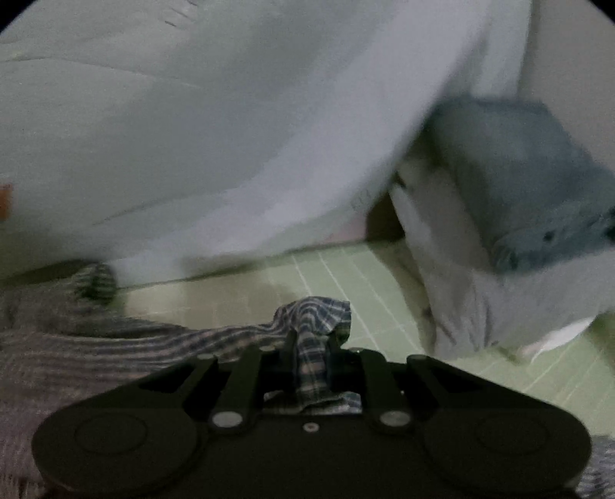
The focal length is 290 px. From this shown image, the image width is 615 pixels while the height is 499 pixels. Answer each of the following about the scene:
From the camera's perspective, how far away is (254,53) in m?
0.18

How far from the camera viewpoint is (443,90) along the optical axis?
0.25 meters

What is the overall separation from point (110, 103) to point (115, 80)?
0.02 m

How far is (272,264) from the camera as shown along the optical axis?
0.36 meters

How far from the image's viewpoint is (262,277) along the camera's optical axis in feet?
1.11

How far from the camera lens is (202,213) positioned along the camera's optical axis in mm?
272

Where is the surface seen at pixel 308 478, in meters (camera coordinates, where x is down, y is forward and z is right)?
(0.035, 0.038, -0.001)

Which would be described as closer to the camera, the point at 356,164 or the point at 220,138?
the point at 220,138

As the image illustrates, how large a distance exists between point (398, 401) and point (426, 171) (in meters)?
0.32

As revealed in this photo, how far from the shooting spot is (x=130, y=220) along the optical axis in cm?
23.7

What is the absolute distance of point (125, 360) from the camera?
0.19m

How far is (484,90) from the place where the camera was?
0.27 metres

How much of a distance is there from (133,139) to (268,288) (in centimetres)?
21.4

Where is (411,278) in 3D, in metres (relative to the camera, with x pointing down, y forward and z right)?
(0.013, 0.352, 0.125)

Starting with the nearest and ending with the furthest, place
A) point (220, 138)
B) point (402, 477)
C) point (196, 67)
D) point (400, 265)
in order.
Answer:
point (402, 477) → point (196, 67) → point (220, 138) → point (400, 265)

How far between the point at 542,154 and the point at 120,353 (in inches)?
16.76

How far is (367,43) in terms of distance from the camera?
197 mm

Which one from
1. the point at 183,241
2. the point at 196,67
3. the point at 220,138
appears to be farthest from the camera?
the point at 183,241

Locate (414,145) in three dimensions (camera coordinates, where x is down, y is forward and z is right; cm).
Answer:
(-14.9, 31.0, 12.3)

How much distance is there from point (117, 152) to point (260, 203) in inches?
6.12

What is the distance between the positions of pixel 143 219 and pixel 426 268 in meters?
0.29

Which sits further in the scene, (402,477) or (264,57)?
(264,57)

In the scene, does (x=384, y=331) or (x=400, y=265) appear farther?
(x=400, y=265)
